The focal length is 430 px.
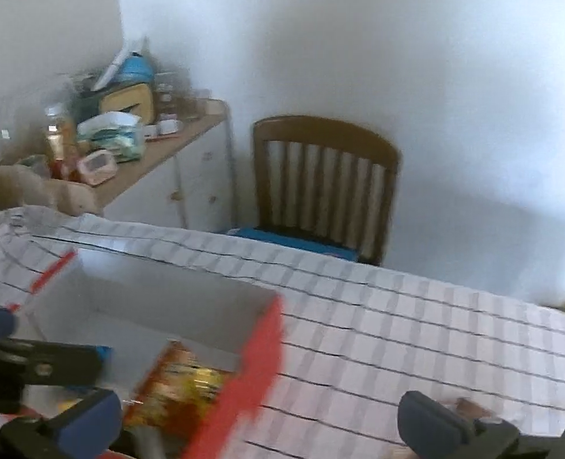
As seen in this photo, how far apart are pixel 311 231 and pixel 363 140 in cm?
35.4

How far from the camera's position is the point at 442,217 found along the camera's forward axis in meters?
1.185

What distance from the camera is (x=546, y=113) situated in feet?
3.049

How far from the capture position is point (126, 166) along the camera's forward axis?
2.946 feet

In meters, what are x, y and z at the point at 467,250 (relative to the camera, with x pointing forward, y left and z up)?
(1.204, -0.557, -0.049)

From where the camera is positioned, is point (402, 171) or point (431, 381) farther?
point (402, 171)

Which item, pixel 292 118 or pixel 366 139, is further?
pixel 292 118

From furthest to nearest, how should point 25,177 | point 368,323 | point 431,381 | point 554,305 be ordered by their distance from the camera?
point 554,305 > point 25,177 > point 368,323 > point 431,381

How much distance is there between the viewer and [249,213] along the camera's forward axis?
54.19 inches

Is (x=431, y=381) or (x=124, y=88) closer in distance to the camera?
(x=431, y=381)

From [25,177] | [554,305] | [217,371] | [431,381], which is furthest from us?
[554,305]

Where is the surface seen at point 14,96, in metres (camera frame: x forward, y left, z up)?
(0.759, 0.563, 0.309)

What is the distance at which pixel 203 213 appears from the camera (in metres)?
1.179

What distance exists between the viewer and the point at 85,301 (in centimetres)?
51.0

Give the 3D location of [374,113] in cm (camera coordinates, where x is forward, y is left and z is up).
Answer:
(111.0, -24.5, 31.6)

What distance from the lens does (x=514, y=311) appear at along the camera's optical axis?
52.8 centimetres

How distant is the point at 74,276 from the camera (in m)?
0.484

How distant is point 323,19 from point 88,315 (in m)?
0.907

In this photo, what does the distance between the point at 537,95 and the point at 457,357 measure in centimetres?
81.1

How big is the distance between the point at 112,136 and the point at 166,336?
56.7 cm

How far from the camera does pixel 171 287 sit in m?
0.459

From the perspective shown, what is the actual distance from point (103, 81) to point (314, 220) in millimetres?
726

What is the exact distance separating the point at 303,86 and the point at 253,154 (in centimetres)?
26.9
